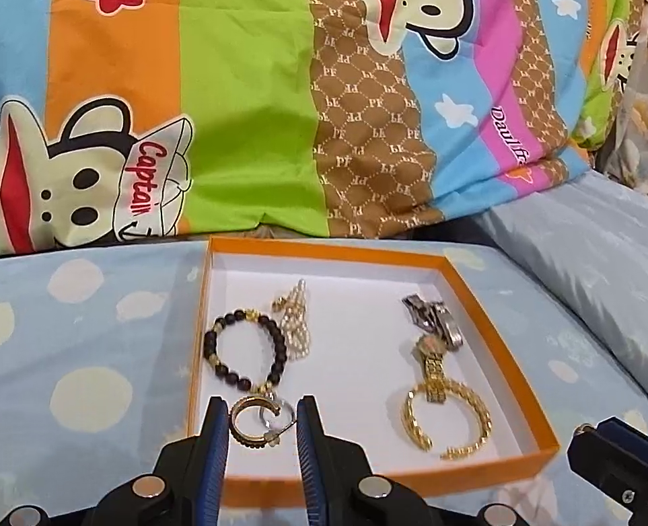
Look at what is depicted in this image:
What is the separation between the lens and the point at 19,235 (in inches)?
12.14

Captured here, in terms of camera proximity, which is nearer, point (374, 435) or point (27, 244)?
point (374, 435)

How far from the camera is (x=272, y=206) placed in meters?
0.418

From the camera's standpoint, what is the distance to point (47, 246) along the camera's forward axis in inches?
12.77

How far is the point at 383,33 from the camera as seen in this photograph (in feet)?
1.579

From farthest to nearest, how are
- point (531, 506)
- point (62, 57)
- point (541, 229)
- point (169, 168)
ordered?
point (541, 229) > point (169, 168) > point (62, 57) > point (531, 506)

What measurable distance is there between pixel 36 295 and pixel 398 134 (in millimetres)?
418

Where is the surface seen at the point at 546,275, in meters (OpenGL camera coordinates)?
(0.249, -0.008, -0.413)

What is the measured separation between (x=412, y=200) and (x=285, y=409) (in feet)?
1.010

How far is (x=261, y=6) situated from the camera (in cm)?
39.7

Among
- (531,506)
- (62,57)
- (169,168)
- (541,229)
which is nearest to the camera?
(531,506)

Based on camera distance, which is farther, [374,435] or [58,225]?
[58,225]

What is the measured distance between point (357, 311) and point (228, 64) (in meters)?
0.277

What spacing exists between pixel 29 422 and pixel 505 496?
27.6 centimetres

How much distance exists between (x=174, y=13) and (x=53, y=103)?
0.519 feet

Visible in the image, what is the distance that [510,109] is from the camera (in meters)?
0.595

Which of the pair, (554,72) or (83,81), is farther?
(554,72)

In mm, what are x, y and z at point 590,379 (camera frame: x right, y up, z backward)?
(241, -94, -301)

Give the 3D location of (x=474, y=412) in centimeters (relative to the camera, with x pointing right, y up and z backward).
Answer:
(10.4, -9.7, -25.2)

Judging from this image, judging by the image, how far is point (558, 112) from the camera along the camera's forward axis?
0.644 meters

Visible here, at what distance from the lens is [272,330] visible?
0.892ft

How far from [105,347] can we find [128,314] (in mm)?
35

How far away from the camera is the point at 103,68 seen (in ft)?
1.050
